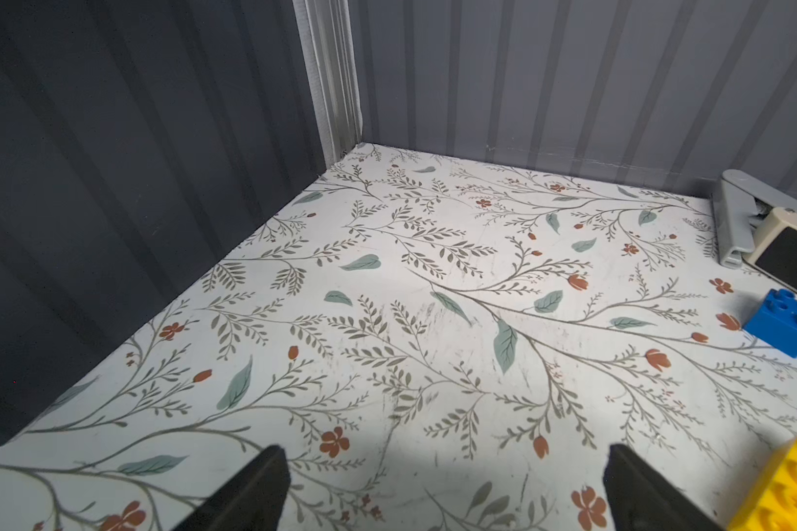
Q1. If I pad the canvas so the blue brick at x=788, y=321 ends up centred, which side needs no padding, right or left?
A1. Left

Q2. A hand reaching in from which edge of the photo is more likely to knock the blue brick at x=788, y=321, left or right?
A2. Right

